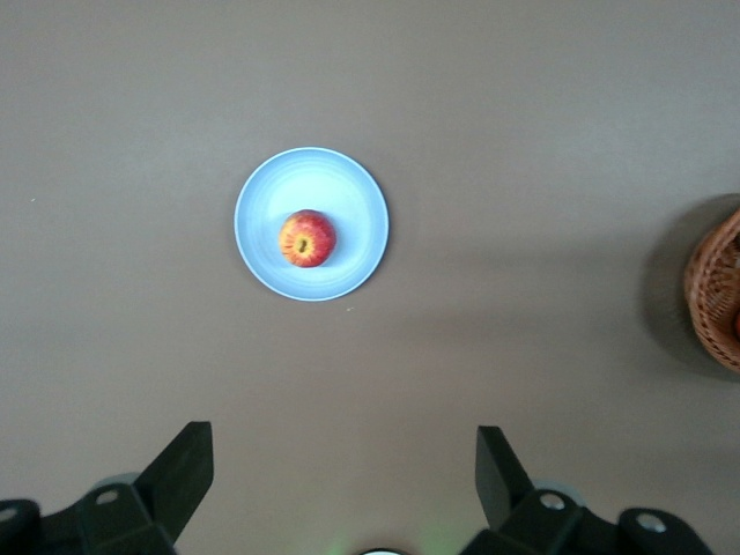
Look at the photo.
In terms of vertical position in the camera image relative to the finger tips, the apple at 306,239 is further up.
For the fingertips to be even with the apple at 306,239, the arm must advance 0.392 m.
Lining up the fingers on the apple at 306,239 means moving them 0.072 m left and 0.080 m up.
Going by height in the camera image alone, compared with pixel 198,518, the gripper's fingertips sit higher.
